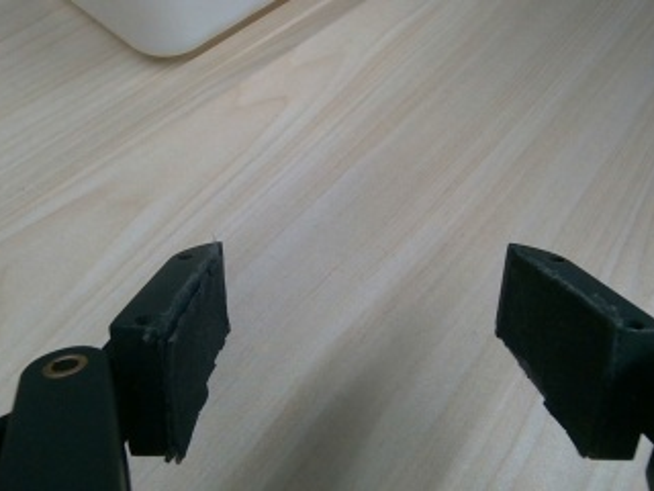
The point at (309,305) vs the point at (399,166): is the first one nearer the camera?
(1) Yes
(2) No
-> (1) Yes
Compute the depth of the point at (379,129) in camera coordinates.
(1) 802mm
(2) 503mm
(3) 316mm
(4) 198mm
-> (4) 198mm
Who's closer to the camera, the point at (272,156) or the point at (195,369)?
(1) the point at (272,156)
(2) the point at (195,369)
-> (2) the point at (195,369)
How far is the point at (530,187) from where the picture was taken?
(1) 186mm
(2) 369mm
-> (1) 186mm
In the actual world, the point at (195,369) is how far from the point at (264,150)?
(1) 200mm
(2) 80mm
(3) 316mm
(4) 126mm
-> (4) 126mm
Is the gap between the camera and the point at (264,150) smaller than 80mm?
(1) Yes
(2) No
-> (2) No
